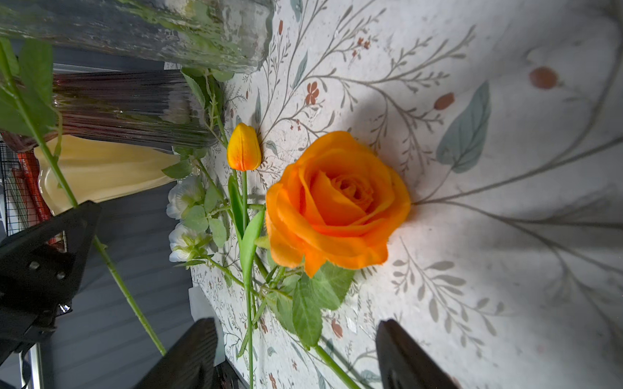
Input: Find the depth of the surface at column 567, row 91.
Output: 0.081 m
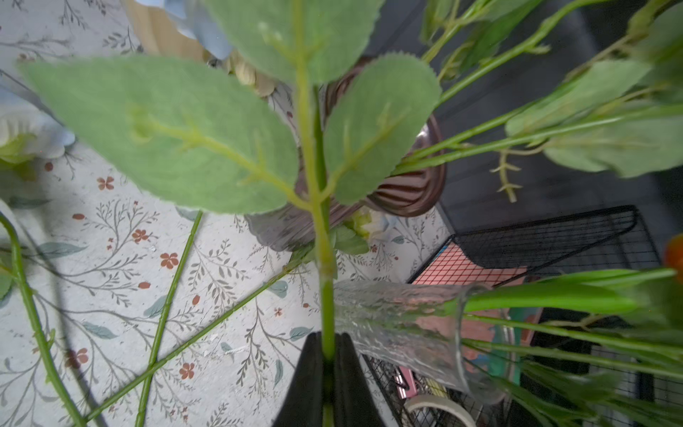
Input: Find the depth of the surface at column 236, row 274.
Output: 0.283 m
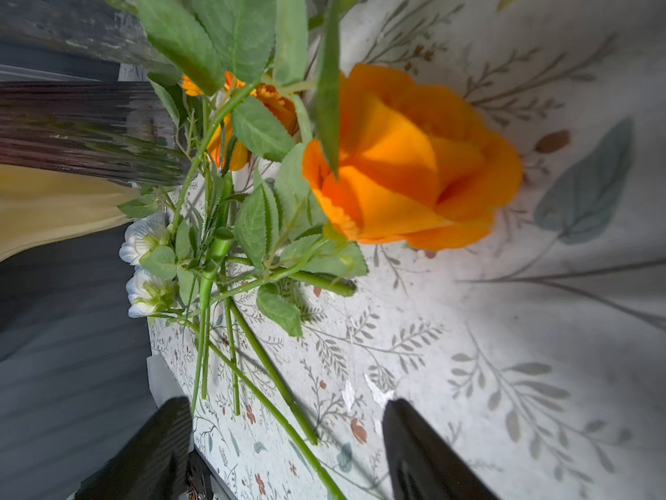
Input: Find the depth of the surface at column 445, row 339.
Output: 0.136 m
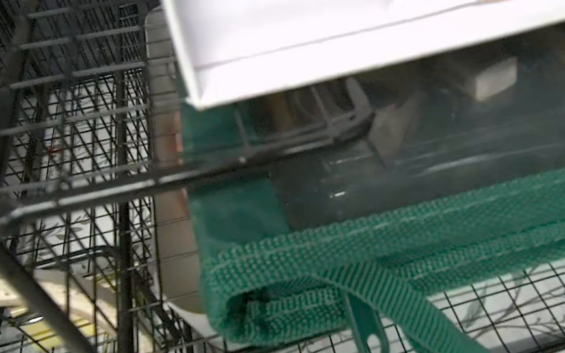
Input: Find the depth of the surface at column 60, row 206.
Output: 0.068 m
